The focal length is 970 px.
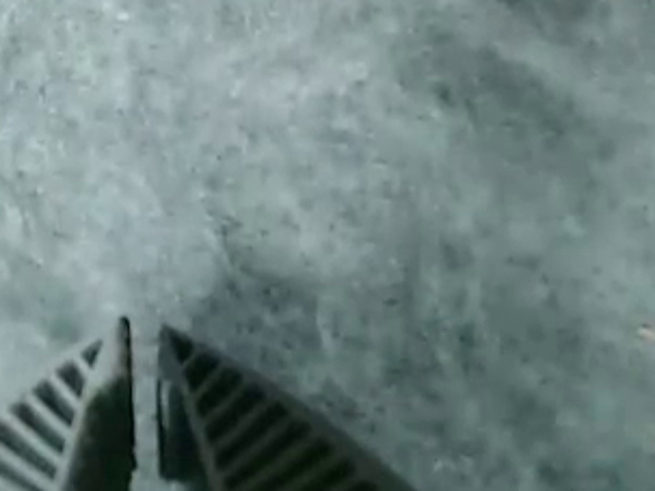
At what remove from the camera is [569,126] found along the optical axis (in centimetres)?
16.1

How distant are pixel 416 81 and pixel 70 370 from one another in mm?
78

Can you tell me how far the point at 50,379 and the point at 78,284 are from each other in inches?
1.59

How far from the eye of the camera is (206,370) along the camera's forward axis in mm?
122

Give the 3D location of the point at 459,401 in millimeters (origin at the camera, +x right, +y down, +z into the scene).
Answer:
(20, 23, 149)

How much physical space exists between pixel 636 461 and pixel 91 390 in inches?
3.22

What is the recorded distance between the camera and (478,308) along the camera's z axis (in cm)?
15.3

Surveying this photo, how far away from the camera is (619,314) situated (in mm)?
153

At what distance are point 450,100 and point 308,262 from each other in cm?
3.6

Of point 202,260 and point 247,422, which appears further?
point 202,260

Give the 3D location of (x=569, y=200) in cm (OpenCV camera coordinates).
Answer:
(3.8, -0.7, 15.7)

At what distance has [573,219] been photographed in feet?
0.51

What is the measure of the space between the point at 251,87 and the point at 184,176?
0.062 ft

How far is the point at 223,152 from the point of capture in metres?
0.16

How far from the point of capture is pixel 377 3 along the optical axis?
0.17m

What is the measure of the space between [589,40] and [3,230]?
0.10 meters

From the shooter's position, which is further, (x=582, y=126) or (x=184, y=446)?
(x=582, y=126)

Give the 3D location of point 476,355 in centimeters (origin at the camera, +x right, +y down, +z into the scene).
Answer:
(2.2, 1.7, 15.1)

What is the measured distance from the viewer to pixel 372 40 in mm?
163

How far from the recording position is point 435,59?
0.16 meters

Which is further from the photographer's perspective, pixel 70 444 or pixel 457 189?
pixel 457 189
